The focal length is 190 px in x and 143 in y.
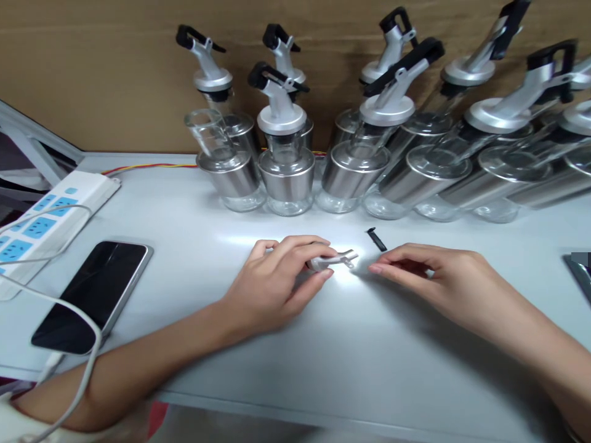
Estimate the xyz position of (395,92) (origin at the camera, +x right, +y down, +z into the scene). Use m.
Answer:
(0.060, -0.103, 0.122)

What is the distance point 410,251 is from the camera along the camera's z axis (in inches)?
7.24

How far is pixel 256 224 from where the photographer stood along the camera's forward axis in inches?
10.28

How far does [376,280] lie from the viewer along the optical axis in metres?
0.228

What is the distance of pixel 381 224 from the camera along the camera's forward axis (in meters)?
0.261

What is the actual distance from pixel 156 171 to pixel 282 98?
285mm

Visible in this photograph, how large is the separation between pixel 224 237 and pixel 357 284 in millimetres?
180

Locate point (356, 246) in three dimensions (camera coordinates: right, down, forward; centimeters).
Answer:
(7.2, 4.1, 24.4)

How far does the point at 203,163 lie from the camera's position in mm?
184

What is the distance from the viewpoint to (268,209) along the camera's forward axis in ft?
0.883

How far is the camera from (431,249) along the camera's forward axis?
0.178m

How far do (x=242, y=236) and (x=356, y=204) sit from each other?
0.164 metres

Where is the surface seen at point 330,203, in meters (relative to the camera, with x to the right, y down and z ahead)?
(0.046, -0.032, 0.270)

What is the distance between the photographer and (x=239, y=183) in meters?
0.213

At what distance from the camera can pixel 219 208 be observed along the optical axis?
0.888 ft
